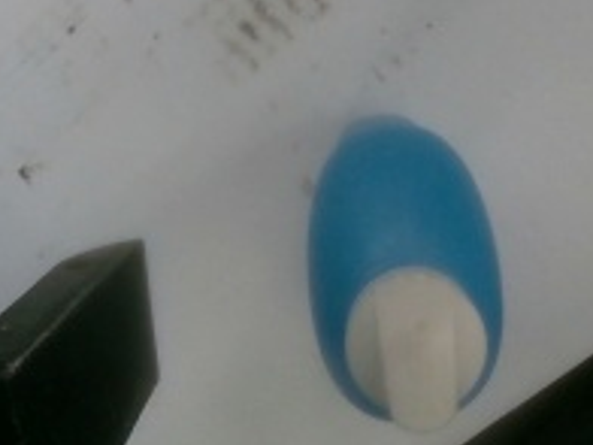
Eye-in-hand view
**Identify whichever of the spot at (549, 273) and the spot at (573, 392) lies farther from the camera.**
spot at (573, 392)

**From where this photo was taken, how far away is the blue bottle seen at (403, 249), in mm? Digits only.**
164

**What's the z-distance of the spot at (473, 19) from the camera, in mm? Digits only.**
313

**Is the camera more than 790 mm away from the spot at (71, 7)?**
No

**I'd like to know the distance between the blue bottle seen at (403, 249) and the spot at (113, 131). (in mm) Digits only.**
216

